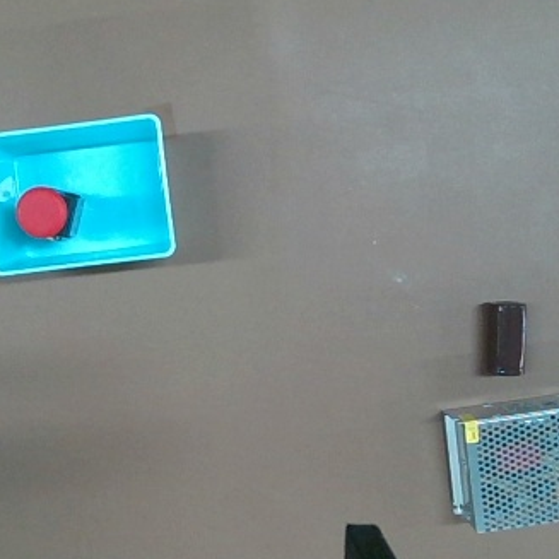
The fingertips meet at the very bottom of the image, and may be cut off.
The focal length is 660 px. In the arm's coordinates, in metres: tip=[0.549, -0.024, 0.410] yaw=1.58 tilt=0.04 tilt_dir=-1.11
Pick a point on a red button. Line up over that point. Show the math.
Red button: at (43, 207)
Spot straight below the gripper: (202, 313)
Gap right in the picture ≈ -0.113 m
Gap up in the picture ≈ 0.092 m
Picture right, in the arm's axes = (cos(yaw), sin(yaw)) = (cos(1.58), sin(1.58)) = (-0.009, 1.000)
Picture up, in the arm's axes = (-sin(yaw), cos(yaw)) = (-1.000, -0.009)
Move = gap right × picture right + gap up × picture up = -0.113 × (-0.009, 1.000) + 0.092 × (-1.000, -0.009) = (-0.091, -0.114) m
Goal = tip + move = (0.549, -0.024) + (-0.091, -0.114) = (0.458, -0.138) m
Distance to move = √((-0.091)² + (-0.114)²) = 0.146 m
Lined up already (within 0.02 m)? 0.146 ≥ 0.02, so no
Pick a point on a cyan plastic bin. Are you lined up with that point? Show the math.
Cyan plastic bin: at (100, 161)
Spot straight below the gripper: (202, 313)
Gap right in the picture ≈ -0.085 m
Gap up in the picture ≈ 0.132 m
Picture right, in the arm's axes = (cos(yaw), sin(yaw)) = (cos(1.58), sin(1.58)) = (-0.009, 1.000)
Picture up, in the arm's axes = (-sin(yaw), cos(yaw)) = (-1.000, -0.009)
Move = gap right × picture right + gap up × picture up = -0.085 × (-0.009, 1.000) + 0.132 × (-1.000, -0.009) = (-0.131, -0.086) m
Goal = tip + move = (0.549, -0.024) + (-0.131, -0.086) = (0.418, -0.110) m
Distance to move = √((-0.131)² + (-0.086)²) = 0.157 m
Lined up (within 0.02 m)? 0.157 ≥ 0.02, so no
